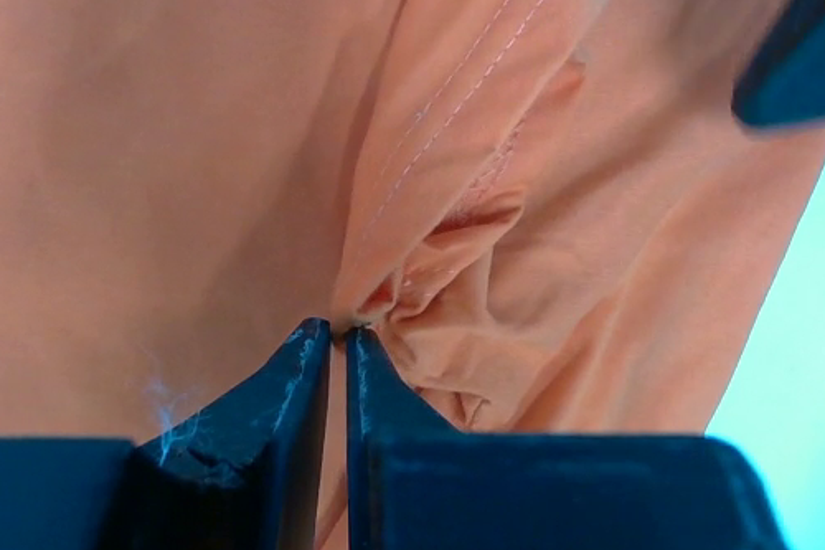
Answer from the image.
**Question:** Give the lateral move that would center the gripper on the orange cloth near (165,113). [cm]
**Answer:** 3.9 to the left

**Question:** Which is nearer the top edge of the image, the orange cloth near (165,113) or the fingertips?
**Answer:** the orange cloth near (165,113)

